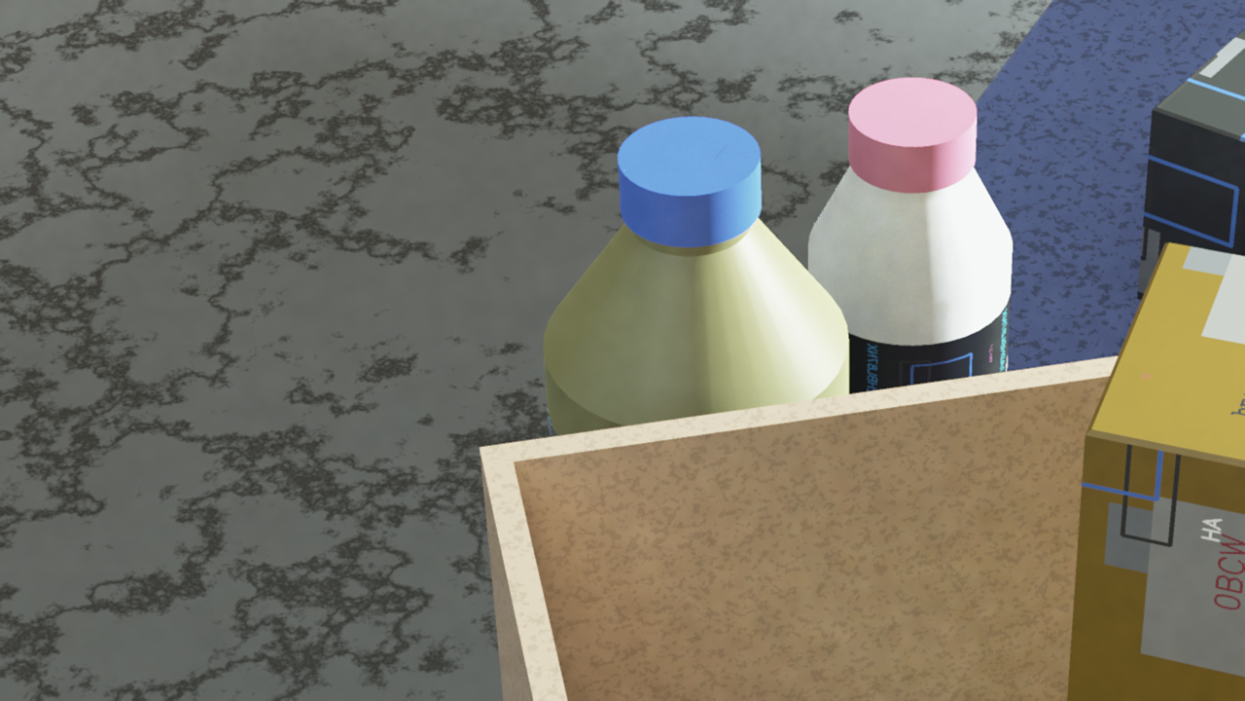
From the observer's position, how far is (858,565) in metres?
0.63

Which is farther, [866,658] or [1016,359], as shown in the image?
[1016,359]

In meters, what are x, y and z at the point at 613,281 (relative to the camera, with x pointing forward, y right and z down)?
(0.620, -0.002, -0.015)

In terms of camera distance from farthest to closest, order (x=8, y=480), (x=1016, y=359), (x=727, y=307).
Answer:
1. (x=8, y=480)
2. (x=1016, y=359)
3. (x=727, y=307)

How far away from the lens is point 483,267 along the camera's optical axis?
2.01 metres

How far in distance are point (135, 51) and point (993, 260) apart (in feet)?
5.41

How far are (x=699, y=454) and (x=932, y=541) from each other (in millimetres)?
60

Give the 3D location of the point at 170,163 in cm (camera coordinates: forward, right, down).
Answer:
(213.1, -33.1, -13.7)

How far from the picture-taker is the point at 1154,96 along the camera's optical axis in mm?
913

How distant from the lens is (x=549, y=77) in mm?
2202

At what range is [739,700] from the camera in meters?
0.65

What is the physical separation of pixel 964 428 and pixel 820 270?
100 mm

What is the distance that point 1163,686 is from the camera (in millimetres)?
481

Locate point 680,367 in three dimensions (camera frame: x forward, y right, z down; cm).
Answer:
(61.2, 1.2, 0.4)

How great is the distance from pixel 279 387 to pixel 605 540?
4.326 feet

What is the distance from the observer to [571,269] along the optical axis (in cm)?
200.2

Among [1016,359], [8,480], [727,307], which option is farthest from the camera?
[8,480]

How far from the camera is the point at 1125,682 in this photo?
0.48 metres

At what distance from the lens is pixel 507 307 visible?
1970 millimetres

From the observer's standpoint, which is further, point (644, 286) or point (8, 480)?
point (8, 480)

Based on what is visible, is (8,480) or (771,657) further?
(8,480)

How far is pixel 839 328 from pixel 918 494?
0.139 ft

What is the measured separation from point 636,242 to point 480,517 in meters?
1.19
